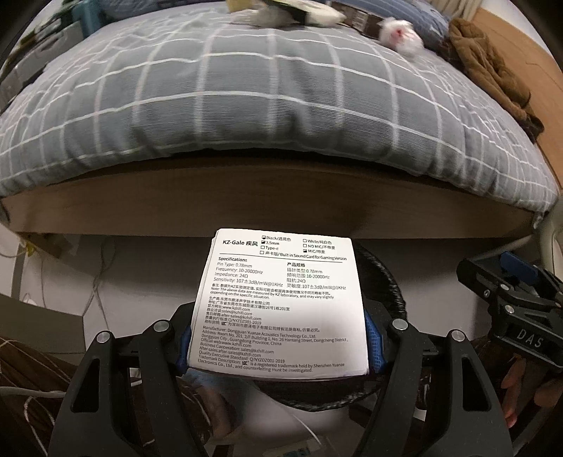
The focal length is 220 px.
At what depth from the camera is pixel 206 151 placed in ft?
0.60

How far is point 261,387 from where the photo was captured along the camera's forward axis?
24.3 cm

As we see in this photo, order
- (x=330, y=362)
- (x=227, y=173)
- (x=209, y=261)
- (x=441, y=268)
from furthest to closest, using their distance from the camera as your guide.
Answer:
1. (x=441, y=268)
2. (x=227, y=173)
3. (x=209, y=261)
4. (x=330, y=362)

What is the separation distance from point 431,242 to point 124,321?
106.7 centimetres

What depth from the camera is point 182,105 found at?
4.47 inches

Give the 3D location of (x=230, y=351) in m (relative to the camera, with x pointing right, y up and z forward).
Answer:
(-0.018, -0.044, 0.069)

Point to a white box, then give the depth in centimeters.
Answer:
[282, 302], 8.3 centimeters

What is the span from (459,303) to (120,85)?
102.9cm

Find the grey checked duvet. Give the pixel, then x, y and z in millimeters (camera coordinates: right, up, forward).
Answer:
(267, 105), at (-7, 81, 123)

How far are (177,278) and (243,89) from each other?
0.54 m

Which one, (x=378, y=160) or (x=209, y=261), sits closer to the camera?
(x=209, y=261)

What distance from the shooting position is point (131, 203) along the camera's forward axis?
0.733 ft

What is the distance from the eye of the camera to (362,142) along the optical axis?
0.465 feet

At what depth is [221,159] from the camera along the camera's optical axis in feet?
0.61

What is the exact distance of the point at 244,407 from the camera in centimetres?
41.0

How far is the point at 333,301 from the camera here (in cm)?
8.4

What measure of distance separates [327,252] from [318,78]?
0.381 ft

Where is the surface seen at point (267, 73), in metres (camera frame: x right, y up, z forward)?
(-0.008, 0.105, 0.117)

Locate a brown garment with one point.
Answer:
[489,74]

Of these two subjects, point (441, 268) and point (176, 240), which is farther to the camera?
point (441, 268)
